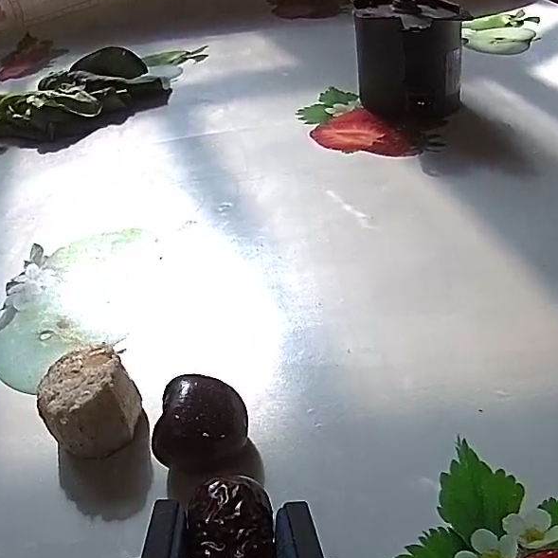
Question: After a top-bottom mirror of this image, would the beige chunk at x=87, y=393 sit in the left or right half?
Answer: left

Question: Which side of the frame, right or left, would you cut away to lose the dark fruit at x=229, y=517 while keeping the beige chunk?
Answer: right

